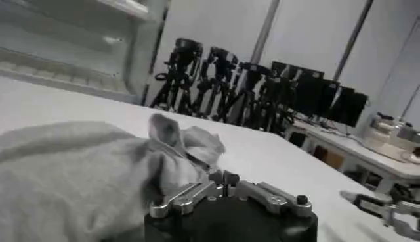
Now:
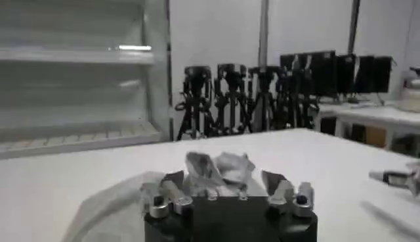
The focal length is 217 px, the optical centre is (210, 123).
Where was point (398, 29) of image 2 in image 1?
[379, 74]
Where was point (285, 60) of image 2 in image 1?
[276, 67]
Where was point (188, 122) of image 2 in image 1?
[164, 95]
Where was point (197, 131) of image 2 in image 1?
[171, 107]
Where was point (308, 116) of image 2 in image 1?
[281, 126]
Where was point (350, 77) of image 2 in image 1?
[329, 102]
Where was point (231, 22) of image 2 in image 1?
[237, 11]
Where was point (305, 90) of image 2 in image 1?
[286, 101]
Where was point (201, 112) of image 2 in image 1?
[180, 89]
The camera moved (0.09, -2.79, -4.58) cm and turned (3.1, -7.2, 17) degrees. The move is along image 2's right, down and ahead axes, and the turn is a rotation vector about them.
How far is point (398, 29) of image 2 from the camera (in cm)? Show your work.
Match in image 1: (379, 74)
Lens distortion: small
Corrected for the turn = (379, 74) rotated by (-3.1, 7.2, -17) degrees = (401, 26)
Disparity in x = 401 - 398 = 3 px, too small to triangulate
Depth ≈ 273.8 cm
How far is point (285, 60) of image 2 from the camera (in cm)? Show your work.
Match in image 1: (276, 67)
Lens distortion: small
Corrected for the turn = (276, 67) rotated by (-3.1, 7.2, -17) degrees = (287, 56)
Disparity in y = 56 - 60 = -4 px, too small to triangulate
Depth ≈ 203.8 cm
